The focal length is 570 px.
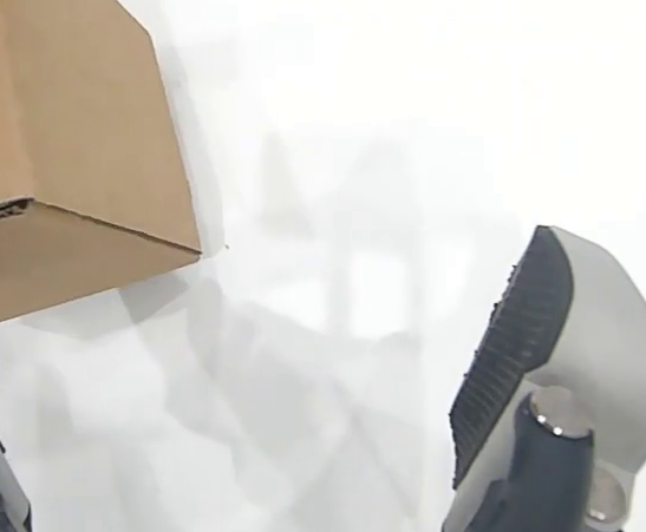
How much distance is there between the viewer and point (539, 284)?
9.3cm

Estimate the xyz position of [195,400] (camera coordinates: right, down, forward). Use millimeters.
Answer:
(-45, 46, 198)

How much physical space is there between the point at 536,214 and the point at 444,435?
0.250 feet

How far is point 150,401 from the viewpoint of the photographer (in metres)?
0.199

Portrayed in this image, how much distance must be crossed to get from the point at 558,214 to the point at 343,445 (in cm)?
10.1

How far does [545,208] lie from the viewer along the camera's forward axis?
0.621ft

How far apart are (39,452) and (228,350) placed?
0.078 m

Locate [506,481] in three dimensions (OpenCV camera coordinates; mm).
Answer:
(22, 26, 75)

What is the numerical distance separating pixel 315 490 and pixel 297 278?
68mm

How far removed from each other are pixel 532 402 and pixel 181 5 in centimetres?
17.9

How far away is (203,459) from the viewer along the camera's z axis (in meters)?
0.198

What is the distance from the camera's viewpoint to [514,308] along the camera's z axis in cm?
9.6

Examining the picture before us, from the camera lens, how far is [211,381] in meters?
0.197

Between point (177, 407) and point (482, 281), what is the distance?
110mm

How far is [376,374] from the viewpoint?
0.194 meters

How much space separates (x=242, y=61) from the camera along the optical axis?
194 millimetres

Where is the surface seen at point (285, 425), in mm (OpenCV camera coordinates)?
(-14, 53, 196)

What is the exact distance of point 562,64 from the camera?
0.188m
